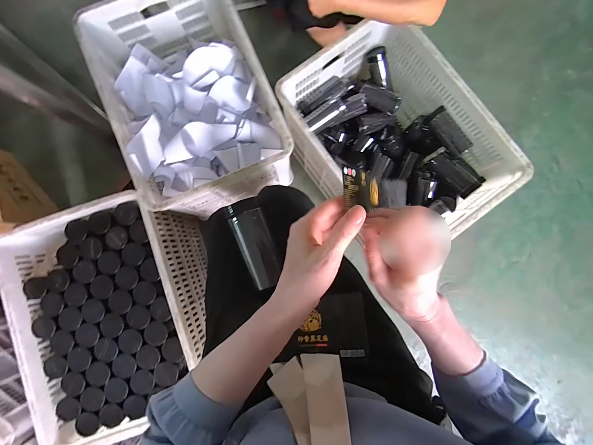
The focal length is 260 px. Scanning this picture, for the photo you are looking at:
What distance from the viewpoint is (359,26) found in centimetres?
70.9

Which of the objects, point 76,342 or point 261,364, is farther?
point 76,342

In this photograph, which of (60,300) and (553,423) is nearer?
(60,300)

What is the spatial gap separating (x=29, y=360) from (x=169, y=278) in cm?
41.8

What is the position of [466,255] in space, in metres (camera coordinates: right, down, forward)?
(0.664, 0.129, 1.023)

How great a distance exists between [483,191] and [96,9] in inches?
47.83

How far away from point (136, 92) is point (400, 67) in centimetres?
82.3

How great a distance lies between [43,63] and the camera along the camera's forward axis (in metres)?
1.032

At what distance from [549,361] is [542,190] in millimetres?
642

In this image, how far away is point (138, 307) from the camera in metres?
0.708

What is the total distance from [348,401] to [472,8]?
141.5cm

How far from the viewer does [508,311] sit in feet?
3.251

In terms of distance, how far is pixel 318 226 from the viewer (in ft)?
0.994

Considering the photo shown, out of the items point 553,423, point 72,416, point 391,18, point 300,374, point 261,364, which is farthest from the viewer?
point 553,423

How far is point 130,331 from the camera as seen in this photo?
70.5cm

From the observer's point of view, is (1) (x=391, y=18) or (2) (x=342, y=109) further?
(2) (x=342, y=109)

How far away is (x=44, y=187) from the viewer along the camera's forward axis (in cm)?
100.9

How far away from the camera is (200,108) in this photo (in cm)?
73.9

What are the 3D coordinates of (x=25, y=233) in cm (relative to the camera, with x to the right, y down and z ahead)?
(-71.7, 2.9, 69.4)

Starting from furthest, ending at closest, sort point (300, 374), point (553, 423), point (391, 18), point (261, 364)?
point (553, 423) > point (391, 18) > point (300, 374) > point (261, 364)

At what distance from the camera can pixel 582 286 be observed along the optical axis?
38.57 inches

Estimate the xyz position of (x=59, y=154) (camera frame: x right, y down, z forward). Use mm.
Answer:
(-913, -262, 1009)

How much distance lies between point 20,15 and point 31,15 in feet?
0.165
